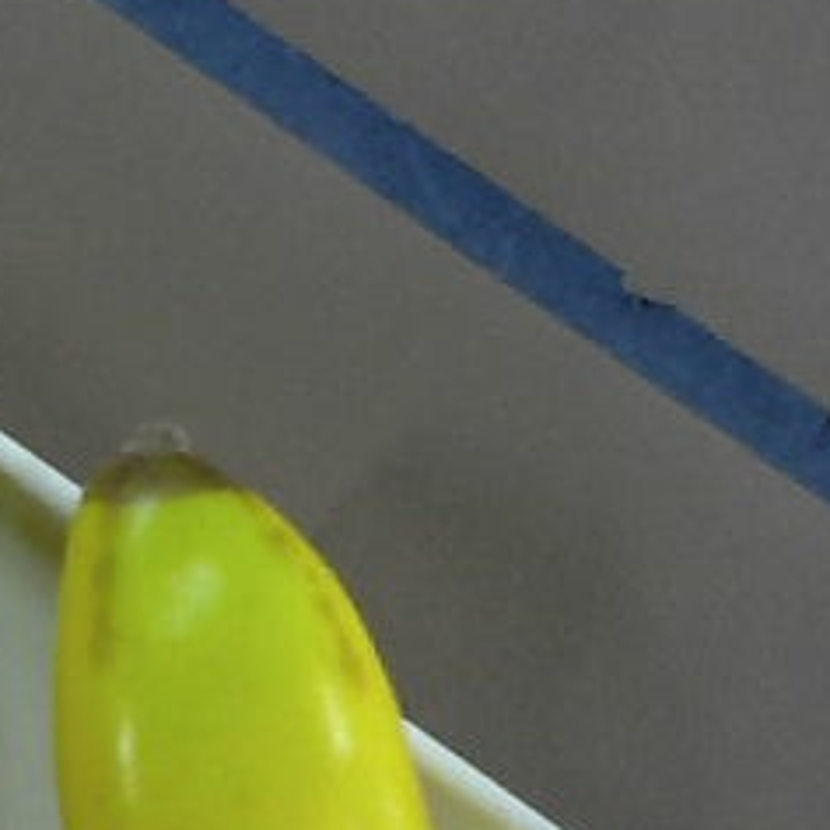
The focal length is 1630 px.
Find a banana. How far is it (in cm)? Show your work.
Pixel: (239, 796)
Opposite edges: (63, 812), (399, 728)
Size in pixels = √((399 − 63)² + (812 − 728)²) = 346 px
Actual size ≈ 3.3 cm
Distance = focal length × actual size ÷ size in pixels = 1630 × 3.3 ÷ 346 = 15.5 cm
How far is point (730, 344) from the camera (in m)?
0.205
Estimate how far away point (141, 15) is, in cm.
21.2
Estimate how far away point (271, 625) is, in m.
0.155
